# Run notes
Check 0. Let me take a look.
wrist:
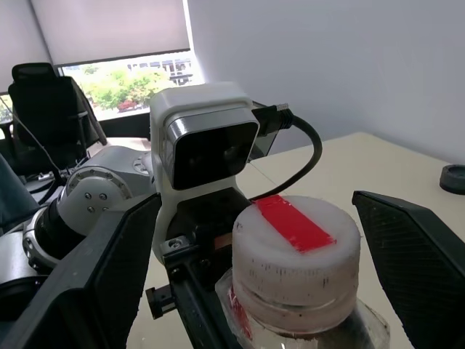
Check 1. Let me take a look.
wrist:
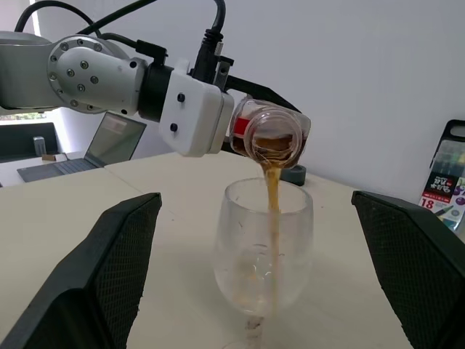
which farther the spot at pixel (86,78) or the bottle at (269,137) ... the spot at pixel (86,78)
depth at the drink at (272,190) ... 18.4 cm
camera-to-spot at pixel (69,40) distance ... 20.8 cm
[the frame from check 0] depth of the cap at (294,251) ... 7.9 cm
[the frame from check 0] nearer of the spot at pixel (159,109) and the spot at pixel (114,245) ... the spot at pixel (114,245)
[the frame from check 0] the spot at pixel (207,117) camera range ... 12.5 cm
